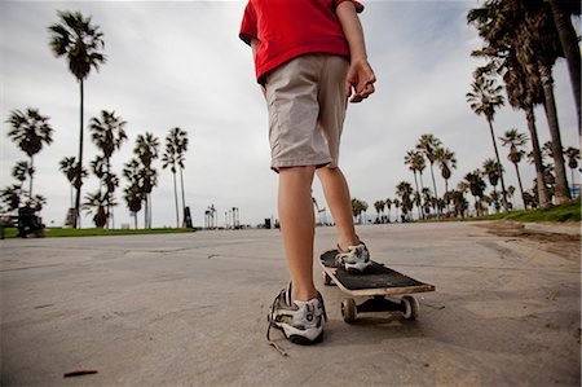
the skateboard at (373,289) width estimate	0.163 meters
the white sneaker at (298,317) distance from viewpoint	0.815 meters
